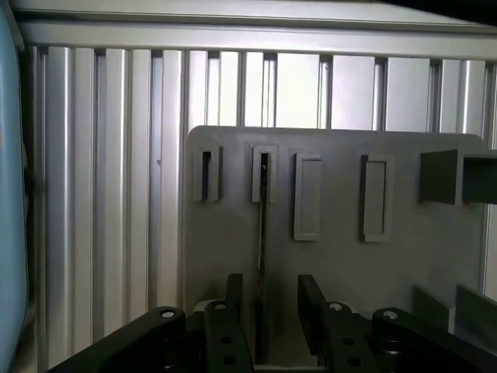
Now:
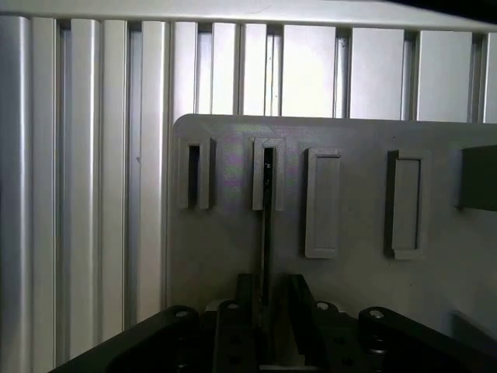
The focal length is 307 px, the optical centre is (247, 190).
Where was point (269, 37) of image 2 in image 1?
[266, 62]
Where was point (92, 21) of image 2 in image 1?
[123, 50]
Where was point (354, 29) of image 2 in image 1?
[334, 56]
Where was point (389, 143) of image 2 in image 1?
[362, 148]
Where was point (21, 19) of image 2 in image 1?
[66, 49]
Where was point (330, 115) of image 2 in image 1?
[315, 126]
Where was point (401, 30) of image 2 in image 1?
[372, 57]
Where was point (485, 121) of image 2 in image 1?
[441, 130]
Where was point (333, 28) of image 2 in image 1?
[317, 55]
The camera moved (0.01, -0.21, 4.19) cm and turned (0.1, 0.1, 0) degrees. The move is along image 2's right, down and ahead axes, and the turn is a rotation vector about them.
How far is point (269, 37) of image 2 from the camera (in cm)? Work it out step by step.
In image 1: (266, 62)
Lens distortion: small
Without the rotation = (266, 62) rotated by (-0.1, -0.1, 0) degrees = (265, 63)
Shift in y = 63 − 37 = 26 px
Pixels from centre = 63 − 190 = -127 px
Depth = (focal length × move down − pixels from centre × move ahead) ÷ shift = (307 × (-0.21) − (-127) × 4.19) ÷ 26 = (-64.47 − (-532.13)) ÷ 26 = 467.66 ÷ 26 = 18.0 cm
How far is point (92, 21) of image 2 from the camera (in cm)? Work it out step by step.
In image 1: (123, 50)
Lens distortion: small
Without the rotation = (123, 50) rotated by (-0.1, -0.1, 0) degrees = (122, 51)
Shift in x = 122 − 92 = 30 px
Pixels from centre = 122 − 247 = -125 px
Depth = (focal length × move right − pixels from centre × move ahead) ÷ shift = (307 × 0.01 − (-125) × 4.19) ÷ 30 = (3.07 − (-523.75)) ÷ 30 = 526.82 ÷ 30 = 17.6 cm
